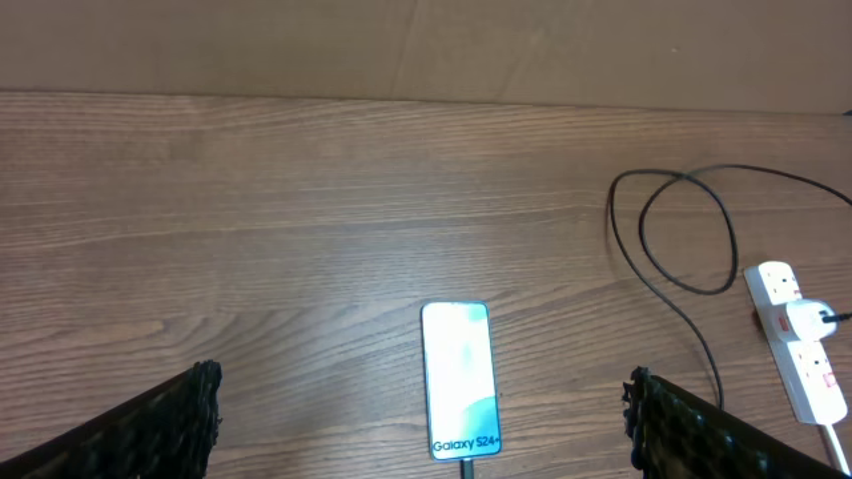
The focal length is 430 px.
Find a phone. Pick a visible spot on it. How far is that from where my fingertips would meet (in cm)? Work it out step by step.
Where the fingertips would meet: pixel (422, 393), depth ≈ 9.5 cm
Phone: pixel (457, 331), depth ≈ 47.2 cm
Forward = object depth − fingertip depth = 47.2 − 9.5 = 37.7 cm
Right of the fingertips ≈ 3.4 cm
Down from the fingertips ≈ 6.6 cm
Total distance = √(forward² + right² + down²) = √(37.7² + 3.4² + 6.6²) = 38.4 cm
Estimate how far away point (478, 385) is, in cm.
46.0
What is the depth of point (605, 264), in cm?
55.2
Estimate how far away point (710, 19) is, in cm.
49.6
